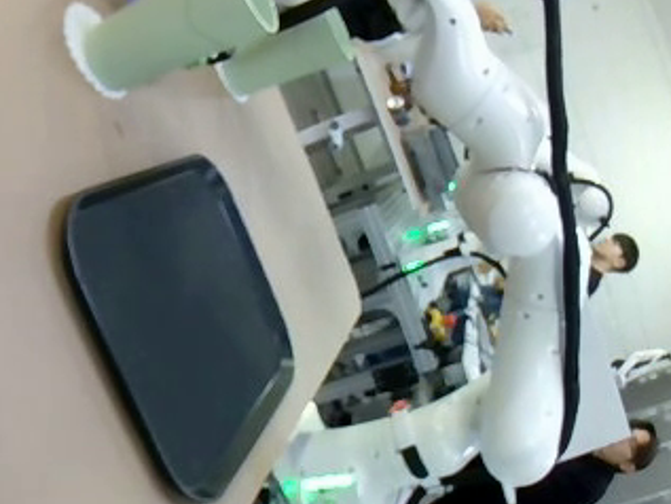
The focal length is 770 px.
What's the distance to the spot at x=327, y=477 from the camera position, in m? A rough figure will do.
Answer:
1.07
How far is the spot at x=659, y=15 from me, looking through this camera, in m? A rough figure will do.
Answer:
4.84
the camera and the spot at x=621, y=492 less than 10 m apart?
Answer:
yep
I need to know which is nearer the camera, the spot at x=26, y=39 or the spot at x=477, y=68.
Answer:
spot at x=26, y=39
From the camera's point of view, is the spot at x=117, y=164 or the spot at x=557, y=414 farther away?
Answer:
spot at x=557, y=414
